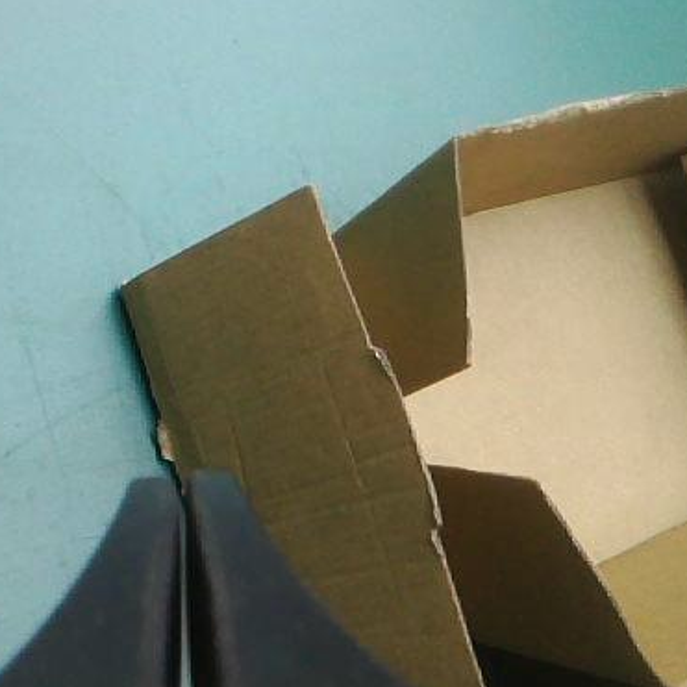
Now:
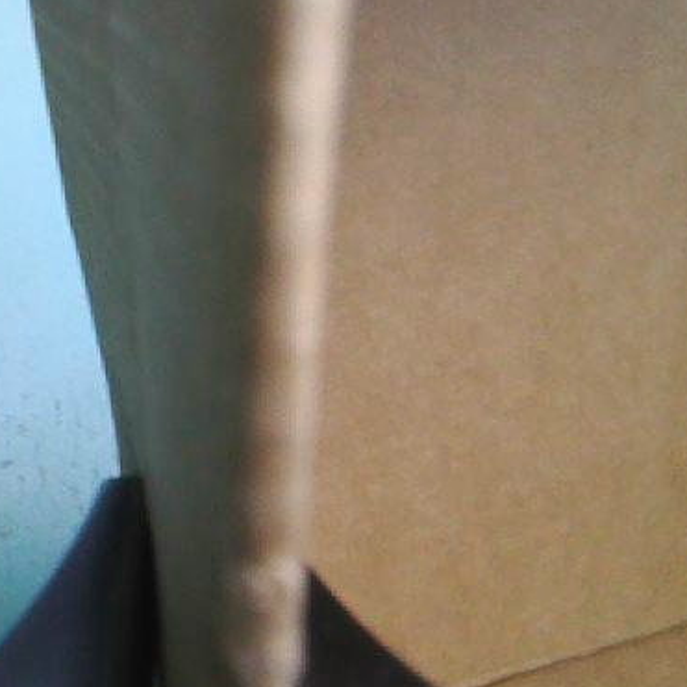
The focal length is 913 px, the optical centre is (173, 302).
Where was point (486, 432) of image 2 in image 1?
out of view
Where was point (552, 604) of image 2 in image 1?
out of view
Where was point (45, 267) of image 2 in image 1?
[464, 113]
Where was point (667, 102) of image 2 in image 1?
out of view
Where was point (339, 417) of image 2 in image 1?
out of view
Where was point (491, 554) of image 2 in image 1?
out of view
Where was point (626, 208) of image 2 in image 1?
out of view
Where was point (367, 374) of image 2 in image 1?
out of view
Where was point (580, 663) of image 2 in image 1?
out of view
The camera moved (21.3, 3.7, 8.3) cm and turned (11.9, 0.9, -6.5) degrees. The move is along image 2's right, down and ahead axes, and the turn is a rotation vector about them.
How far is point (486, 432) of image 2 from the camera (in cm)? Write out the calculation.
Match in image 1: out of view, so can't triangulate
Depth ≈ 18.3 cm
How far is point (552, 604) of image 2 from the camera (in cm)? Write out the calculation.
Match in image 1: out of view, so can't triangulate
Depth ≈ 19.3 cm
